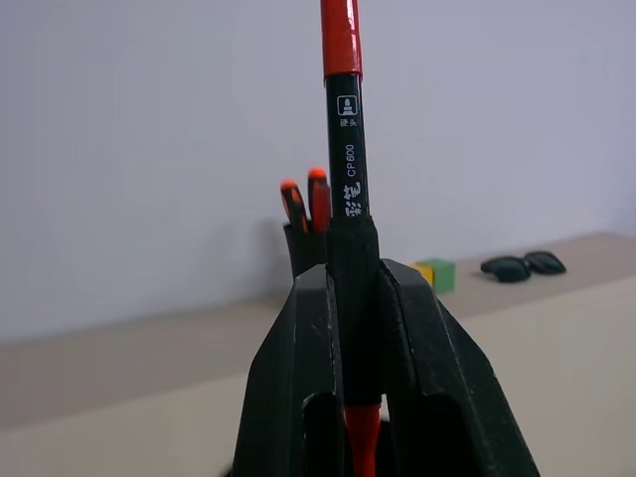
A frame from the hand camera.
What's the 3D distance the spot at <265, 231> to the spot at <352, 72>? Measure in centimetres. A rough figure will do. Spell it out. Forty-five centimetres
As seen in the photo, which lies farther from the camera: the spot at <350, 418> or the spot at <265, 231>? The spot at <265, 231>
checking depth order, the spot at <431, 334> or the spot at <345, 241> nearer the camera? The spot at <431, 334>
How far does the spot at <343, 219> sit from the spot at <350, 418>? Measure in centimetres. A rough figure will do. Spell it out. Five centimetres
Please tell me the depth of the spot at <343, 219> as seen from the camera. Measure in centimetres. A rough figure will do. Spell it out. Nine centimetres
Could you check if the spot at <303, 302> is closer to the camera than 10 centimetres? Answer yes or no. Yes
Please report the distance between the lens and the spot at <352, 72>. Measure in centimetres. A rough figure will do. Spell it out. Ten centimetres
